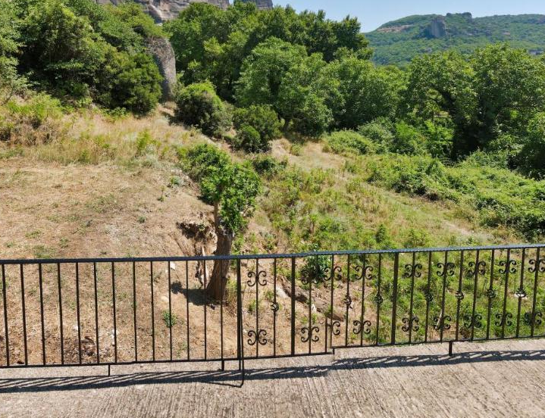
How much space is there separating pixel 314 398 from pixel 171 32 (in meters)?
38.6

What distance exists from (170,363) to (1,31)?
46.5ft

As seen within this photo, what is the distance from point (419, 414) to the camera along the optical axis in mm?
3220

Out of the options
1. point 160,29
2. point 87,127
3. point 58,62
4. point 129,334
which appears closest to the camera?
point 129,334

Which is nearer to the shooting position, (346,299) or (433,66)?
(346,299)

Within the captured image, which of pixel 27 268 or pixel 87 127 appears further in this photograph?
pixel 87 127

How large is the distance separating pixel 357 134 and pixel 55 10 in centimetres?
1893

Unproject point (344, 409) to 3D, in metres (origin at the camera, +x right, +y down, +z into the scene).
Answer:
(0.50, 1.46, 3.19)

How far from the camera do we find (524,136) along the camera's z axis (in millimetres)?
22140

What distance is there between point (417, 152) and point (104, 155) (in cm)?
1852

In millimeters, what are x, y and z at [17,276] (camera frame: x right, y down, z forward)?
(-3615, 934, 5195)

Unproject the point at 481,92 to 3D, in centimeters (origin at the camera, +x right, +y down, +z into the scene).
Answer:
(1318, -769, 2552)

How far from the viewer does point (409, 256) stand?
9.62 m

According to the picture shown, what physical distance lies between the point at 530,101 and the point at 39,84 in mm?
27641

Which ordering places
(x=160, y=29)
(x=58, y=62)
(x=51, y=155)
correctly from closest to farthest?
(x=51, y=155) → (x=58, y=62) → (x=160, y=29)

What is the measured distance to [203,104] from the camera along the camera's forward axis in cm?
1923

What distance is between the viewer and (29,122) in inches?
445

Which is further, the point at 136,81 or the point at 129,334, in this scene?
the point at 136,81

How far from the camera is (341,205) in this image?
41.5 ft

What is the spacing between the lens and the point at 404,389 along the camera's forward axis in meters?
3.49

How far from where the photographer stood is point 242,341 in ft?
11.4

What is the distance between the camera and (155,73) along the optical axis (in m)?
19.7

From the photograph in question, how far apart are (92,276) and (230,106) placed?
65.7 feet
